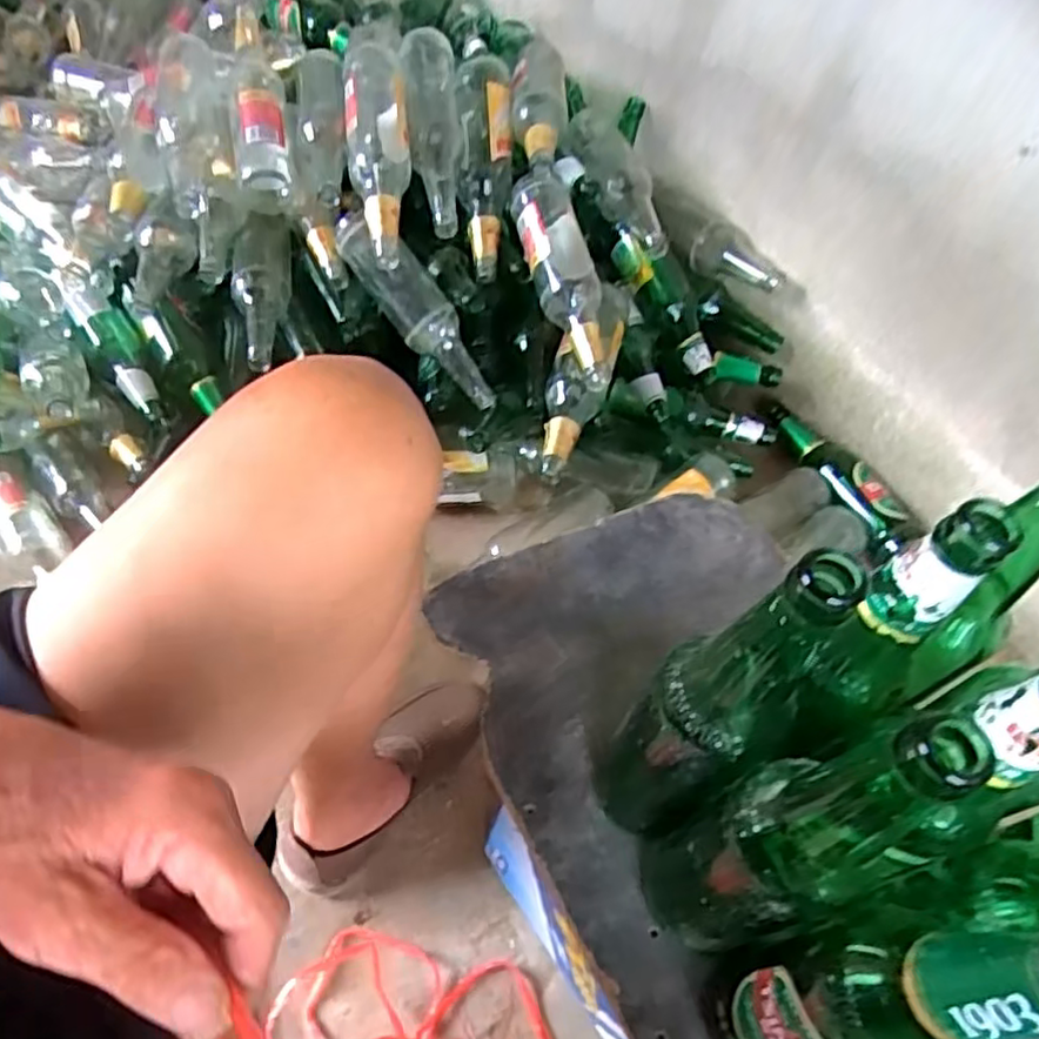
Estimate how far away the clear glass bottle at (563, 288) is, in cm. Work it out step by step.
Edge pixels: (530, 171), (601, 381)
True span ≈ 25.8 cm
Span in the image = √((601 - 530)² + (381 - 171)²) = 222 px
Focal length ≈ 770 px
Depth = focal length · true span / span in the image = 770 · 25.8 / 222 = 89.5 cm
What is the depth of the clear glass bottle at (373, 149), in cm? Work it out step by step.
Edge pixels: (371, 36), (386, 263)
True span ≈ 25.9 cm
Span in the image = √((386 - 371)² + (263 - 36)²) = 227 px
Depth = focal length · true span / span in the image = 770 · 25.9 / 227 = 87.9 cm
